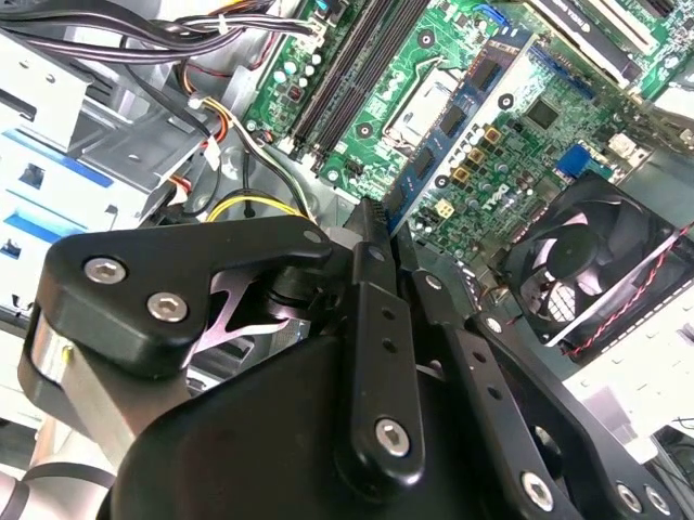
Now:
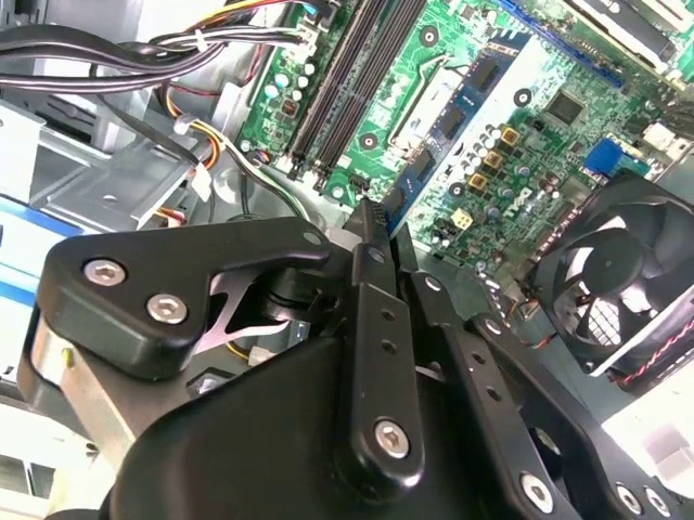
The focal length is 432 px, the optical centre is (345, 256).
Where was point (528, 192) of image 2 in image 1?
[506, 188]
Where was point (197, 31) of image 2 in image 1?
[220, 16]
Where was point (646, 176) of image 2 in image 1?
[610, 179]
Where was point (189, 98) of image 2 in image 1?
[202, 77]
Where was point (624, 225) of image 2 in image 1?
[586, 221]
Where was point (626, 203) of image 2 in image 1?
[588, 200]
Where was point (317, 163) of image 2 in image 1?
[316, 146]
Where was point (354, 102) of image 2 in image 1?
[354, 93]
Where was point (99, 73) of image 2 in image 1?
[127, 45]
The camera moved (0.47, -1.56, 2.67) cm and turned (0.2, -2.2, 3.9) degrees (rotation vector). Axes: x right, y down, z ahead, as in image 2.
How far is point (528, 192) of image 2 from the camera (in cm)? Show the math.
Same point in image 1: (506, 188)
Lens distortion: small
Corrected for the turn = (506, 188) rotated by (-0.2, 2.2, -3.9) degrees = (520, 177)
Disparity in y = 177 - 192 = -15 px
Pixels from centre = 177 - 256 = -79 px
Depth = (focal length * move down - pixels from centre * move ahead) / disparity = (432 * (-1.56) - (-79) * 2.67) / (-15) = (-673.92 - (-210.93)) / (-15) = -462.99 / (-15) = 30.9 cm
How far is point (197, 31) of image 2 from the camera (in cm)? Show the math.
Same point in image 1: (220, 16)
Lens distortion: small
Corrected for the turn = (220, 16) rotated by (-0.2, 2.2, -3.9) degrees = (222, 29)
Disparity in x = 222 - 197 = 25 px
Pixels from centre = 222 - 345 = -123 px
Depth = (focal length * move right - pixels from centre * move ahead) / disparity = (432 * 0.47 - (-123) * 2.67) / 25 = (203.04 - (-328.41)) / 25 = 531.45 / 25 = 21.3 cm
